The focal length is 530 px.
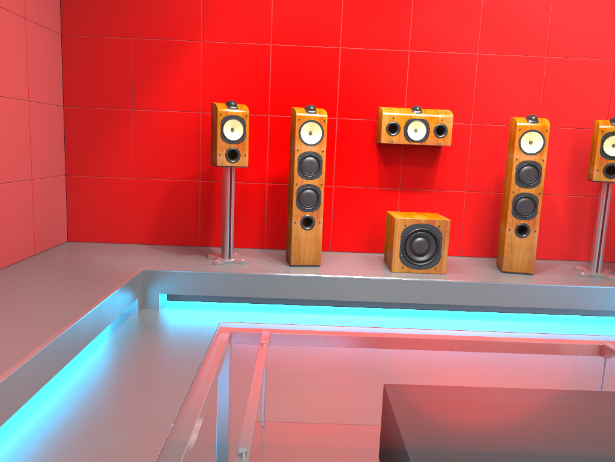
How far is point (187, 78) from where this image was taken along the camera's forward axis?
386 centimetres

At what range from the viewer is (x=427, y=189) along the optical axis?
13.2ft

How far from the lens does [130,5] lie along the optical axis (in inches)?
149

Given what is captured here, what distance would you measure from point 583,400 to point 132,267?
2932 millimetres

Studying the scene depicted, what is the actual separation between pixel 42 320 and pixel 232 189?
1.50m

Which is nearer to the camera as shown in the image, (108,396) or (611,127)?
(108,396)

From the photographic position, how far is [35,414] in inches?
79.4

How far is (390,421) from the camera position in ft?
2.32

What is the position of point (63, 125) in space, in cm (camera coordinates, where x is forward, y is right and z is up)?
(390, -179, 77)

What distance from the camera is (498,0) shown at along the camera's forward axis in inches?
150

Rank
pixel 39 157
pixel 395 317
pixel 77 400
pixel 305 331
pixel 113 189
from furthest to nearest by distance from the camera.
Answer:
pixel 113 189, pixel 39 157, pixel 395 317, pixel 77 400, pixel 305 331

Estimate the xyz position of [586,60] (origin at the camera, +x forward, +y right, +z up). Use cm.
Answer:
(388, 203, 124)

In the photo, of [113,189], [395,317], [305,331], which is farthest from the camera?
[113,189]

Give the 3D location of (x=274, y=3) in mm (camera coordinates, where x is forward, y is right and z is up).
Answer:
(3789, -233, 1613)

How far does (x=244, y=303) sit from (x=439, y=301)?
4.11ft

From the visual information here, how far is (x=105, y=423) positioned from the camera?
1.98 metres

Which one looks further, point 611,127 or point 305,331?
point 611,127

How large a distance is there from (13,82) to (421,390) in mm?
3289

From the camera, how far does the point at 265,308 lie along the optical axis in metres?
3.43

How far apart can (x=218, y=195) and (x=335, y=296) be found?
4.19 feet

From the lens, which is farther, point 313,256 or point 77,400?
point 313,256

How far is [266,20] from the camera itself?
12.5ft

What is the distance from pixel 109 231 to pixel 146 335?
1436 mm
